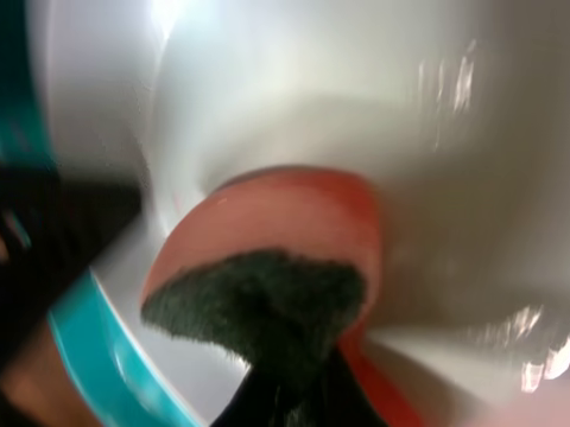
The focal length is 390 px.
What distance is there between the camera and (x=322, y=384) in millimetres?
74

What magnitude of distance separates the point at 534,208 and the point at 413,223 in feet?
0.076

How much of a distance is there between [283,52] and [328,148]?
22 millimetres

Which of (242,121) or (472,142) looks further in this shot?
(242,121)

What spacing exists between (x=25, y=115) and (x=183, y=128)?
2.05 inches

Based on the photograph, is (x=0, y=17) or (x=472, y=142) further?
(x=0, y=17)

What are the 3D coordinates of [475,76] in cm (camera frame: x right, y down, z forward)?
(3.4, -2.4, 6.6)

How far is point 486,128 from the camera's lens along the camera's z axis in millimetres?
69

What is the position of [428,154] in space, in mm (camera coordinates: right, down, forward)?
(29, -12, 76)

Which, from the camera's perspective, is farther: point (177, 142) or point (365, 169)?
point (177, 142)

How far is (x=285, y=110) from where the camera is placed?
86 millimetres

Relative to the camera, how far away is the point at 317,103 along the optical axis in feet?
0.268

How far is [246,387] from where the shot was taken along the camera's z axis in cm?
7.2

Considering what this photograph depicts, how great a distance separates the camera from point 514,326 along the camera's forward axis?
0.082 meters

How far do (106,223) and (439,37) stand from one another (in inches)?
3.42

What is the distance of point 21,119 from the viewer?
11.5 centimetres

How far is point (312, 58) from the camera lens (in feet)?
0.256

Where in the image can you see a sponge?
[278, 237]
